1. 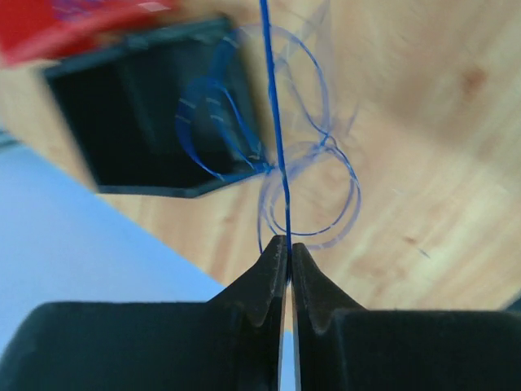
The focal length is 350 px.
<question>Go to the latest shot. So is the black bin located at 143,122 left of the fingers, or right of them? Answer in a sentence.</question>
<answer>That's left.</answer>
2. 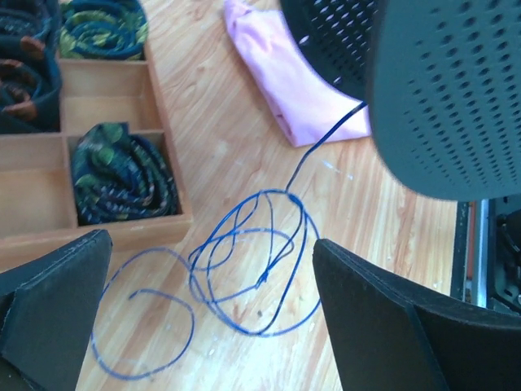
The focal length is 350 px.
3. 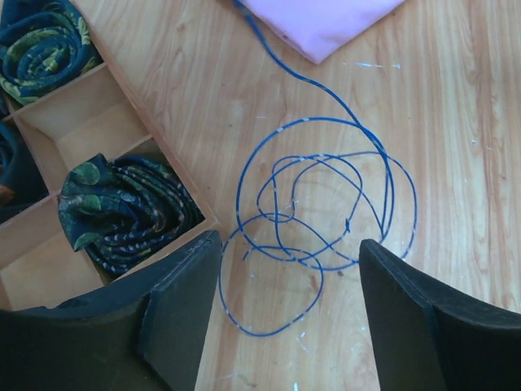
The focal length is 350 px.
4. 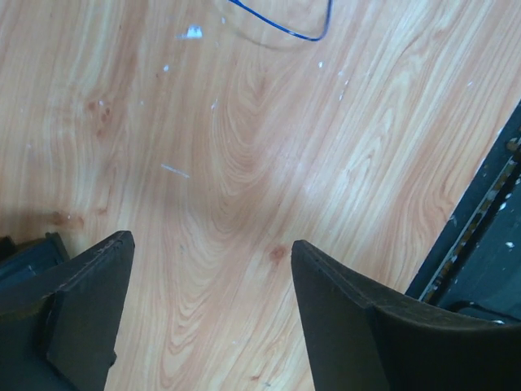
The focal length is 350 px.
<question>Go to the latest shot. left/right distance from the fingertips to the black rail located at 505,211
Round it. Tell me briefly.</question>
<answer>22 cm right.</answer>
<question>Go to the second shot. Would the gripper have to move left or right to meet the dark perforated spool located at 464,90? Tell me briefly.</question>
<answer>Should be right.</answer>
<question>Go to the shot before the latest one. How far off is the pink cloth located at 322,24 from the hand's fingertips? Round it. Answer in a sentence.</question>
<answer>It's 25 cm.</answer>
